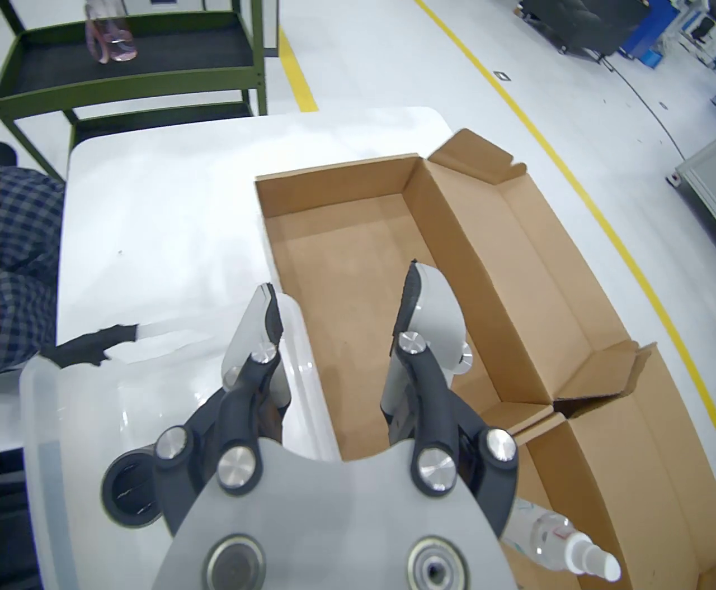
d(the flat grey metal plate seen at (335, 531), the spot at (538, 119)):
2.51 m
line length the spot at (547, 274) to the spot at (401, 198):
0.26 m
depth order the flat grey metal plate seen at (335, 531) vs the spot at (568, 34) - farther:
The spot at (568, 34)
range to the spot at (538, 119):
1.77 m
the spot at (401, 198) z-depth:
0.39 m
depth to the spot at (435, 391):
0.07 m
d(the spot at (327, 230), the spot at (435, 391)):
0.30 m
